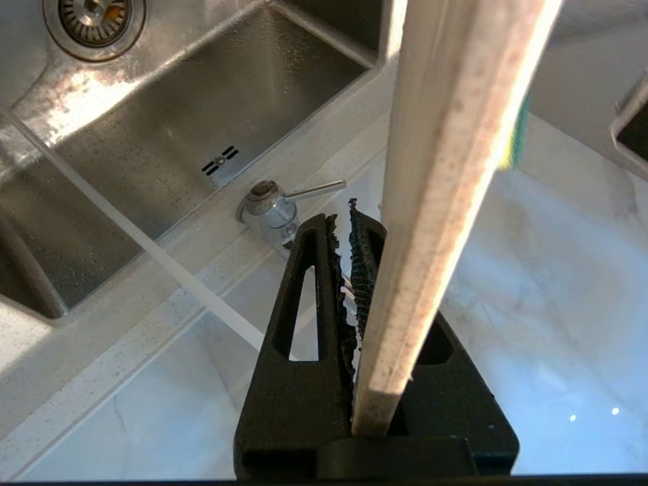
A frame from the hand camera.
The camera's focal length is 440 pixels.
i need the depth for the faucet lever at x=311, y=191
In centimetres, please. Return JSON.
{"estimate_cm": 59.0}

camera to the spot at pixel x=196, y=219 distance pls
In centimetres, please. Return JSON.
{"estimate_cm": 48.7}

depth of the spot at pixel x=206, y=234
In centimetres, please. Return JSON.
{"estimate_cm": 51.8}

